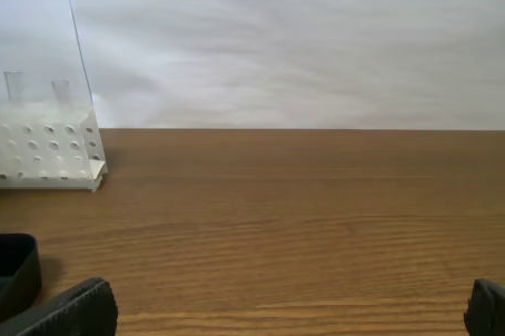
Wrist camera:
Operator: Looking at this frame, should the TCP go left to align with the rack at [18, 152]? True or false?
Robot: True
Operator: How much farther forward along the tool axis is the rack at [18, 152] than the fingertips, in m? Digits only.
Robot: 0.270
